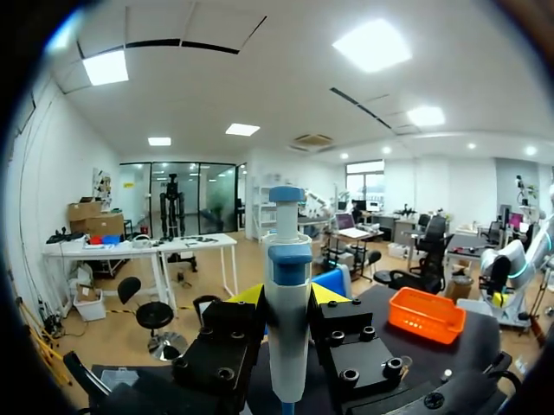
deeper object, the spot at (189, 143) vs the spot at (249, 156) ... spot at (249, 156)
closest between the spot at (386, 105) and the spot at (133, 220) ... spot at (386, 105)
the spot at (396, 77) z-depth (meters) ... 1.39
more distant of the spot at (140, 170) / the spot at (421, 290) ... spot at (140, 170)
